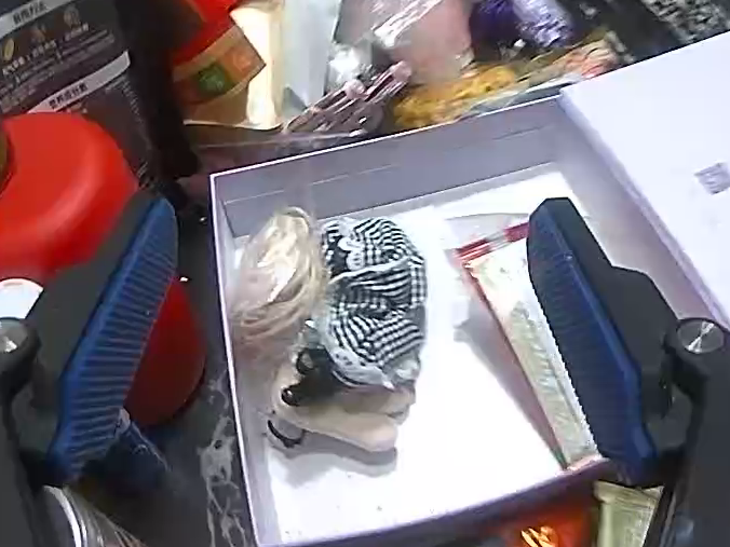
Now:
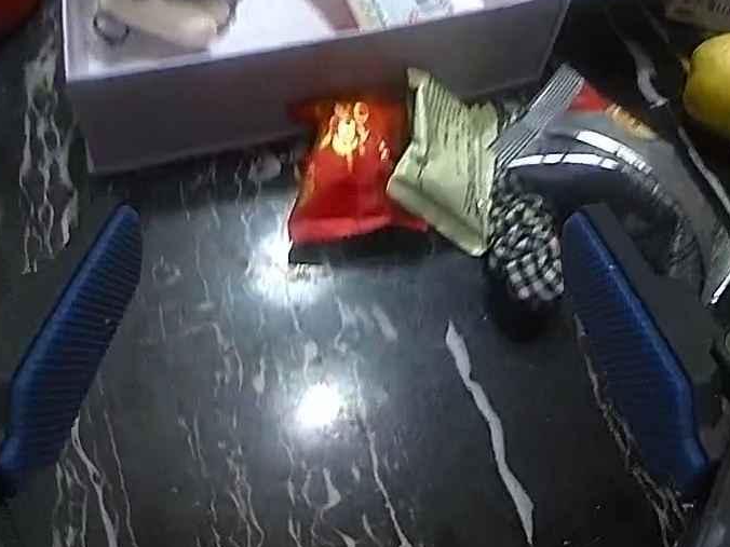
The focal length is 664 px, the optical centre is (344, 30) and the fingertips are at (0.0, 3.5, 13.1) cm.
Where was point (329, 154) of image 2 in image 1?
out of view
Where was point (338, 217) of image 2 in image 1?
out of view
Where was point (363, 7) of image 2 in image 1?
[551, 397]
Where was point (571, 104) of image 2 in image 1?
out of view
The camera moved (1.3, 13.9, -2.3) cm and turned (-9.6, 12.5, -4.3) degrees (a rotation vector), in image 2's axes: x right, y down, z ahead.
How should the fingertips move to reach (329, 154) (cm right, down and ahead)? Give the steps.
Match in image 1: out of view, so can't triangulate
Depth by eye ≈ 25.4 cm
Right of the camera = (x - centre x) · depth / focal length = (329 - 344) · 25.4 / 664 = -0.6 cm
Down from the camera = (y - centre y) · depth / focal length = (154 - 30) · 25.4 / 664 = 4.7 cm
Offset = (right, down, depth) - fingertips = (-0.6, 4.7, 25.4) - (0.0, 3.5, 13.1) = (-0.6, 1.2, 12.3) cm
Between the fingers? no
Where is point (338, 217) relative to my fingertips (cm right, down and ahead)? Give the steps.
Match in image 1: out of view, so can't triangulate
Depth by eye ≈ 24.9 cm
Right of the camera ≈ -0.2 cm
Down from the camera ≈ 7.2 cm
Offset = (right, down, depth) - fingertips = (-0.2, 7.2, 24.9) - (0.0, 3.5, 13.1) = (-0.2, 3.7, 11.8) cm
Between the fingers? no
